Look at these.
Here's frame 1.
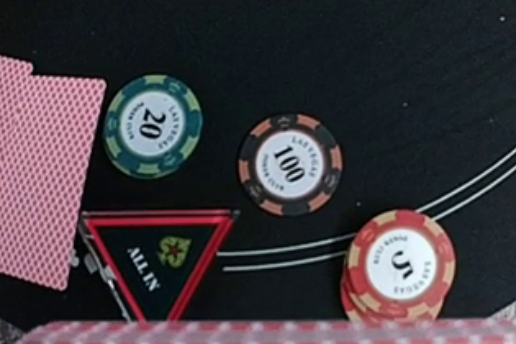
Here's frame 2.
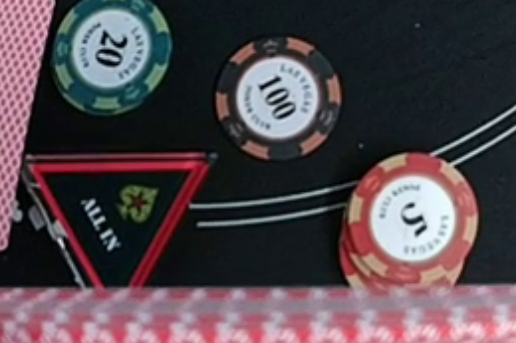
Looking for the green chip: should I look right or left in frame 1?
left
